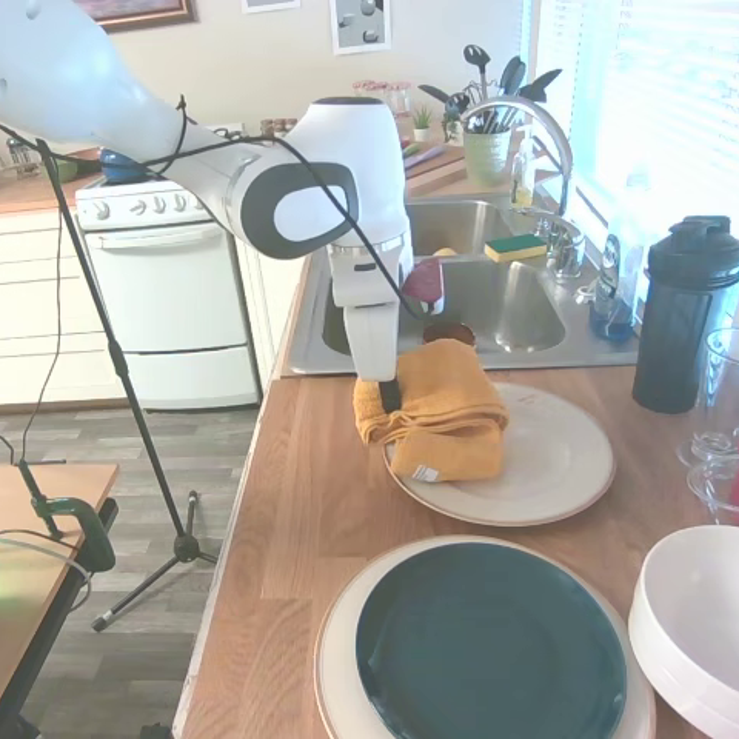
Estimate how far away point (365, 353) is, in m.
0.583
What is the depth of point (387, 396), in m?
0.707
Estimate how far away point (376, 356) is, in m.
0.582
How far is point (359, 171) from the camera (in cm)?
54.8
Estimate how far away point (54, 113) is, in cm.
43.9
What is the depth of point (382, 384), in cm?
69.5
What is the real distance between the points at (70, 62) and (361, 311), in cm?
31.0
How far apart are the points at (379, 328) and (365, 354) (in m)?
0.030
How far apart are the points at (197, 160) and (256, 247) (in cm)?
12.7
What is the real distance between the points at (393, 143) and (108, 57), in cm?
25.1
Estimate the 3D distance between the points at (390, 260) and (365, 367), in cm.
10.5
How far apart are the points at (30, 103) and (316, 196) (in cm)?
22.9
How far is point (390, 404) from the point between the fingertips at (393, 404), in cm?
1.3
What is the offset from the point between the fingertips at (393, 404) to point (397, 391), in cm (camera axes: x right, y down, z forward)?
0.2, -1.6, -2.7
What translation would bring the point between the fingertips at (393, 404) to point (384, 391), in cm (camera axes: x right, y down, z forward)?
-1.4, -1.6, -2.4
